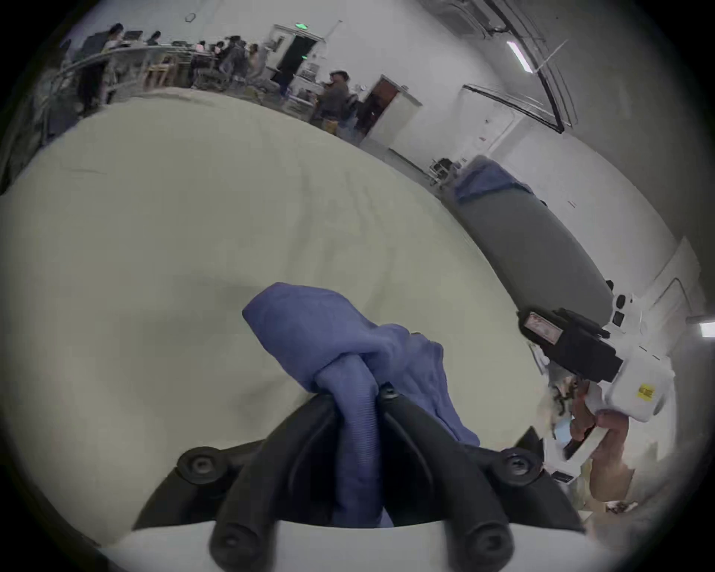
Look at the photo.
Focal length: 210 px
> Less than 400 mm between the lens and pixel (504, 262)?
No
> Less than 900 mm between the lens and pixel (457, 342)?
Yes
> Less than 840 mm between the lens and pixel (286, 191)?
Yes
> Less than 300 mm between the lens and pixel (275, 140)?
No
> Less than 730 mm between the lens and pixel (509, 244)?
No
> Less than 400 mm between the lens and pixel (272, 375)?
Yes
